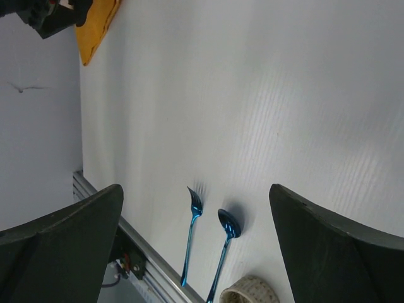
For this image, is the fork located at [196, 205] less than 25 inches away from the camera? Yep
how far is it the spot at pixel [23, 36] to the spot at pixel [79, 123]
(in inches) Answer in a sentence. The Euclidean distance from the spot at pixel [23, 36] to the spot at pixel [79, 123] measures 9.8 inches.
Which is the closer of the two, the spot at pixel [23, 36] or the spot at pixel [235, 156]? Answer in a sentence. For the spot at pixel [23, 36] versus the spot at pixel [235, 156], closer to the camera is the spot at pixel [235, 156].
